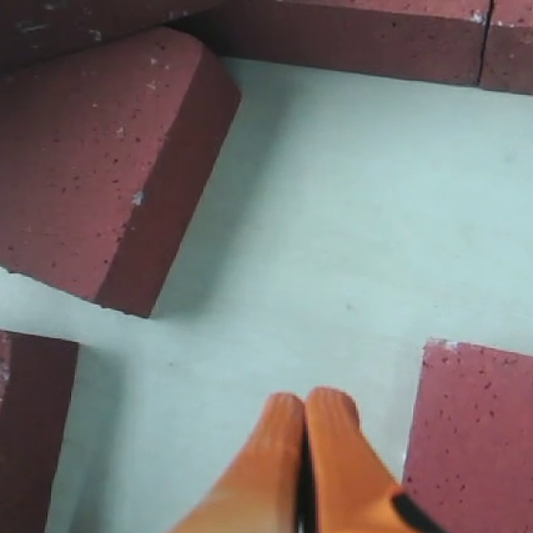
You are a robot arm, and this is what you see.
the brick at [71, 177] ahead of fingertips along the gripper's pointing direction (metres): 0.154
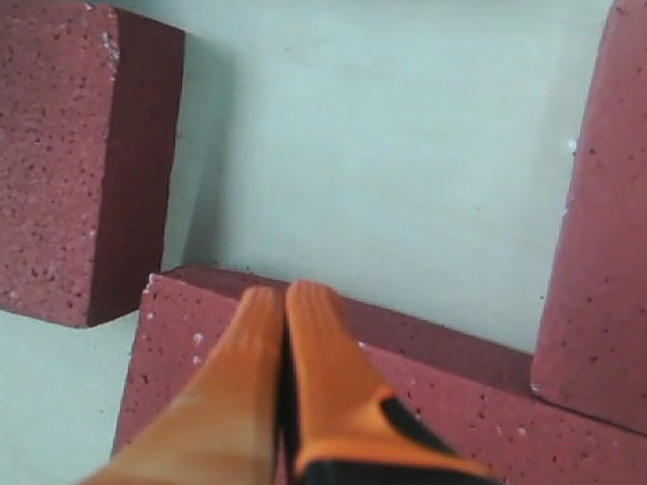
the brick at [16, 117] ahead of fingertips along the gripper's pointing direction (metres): 0.142
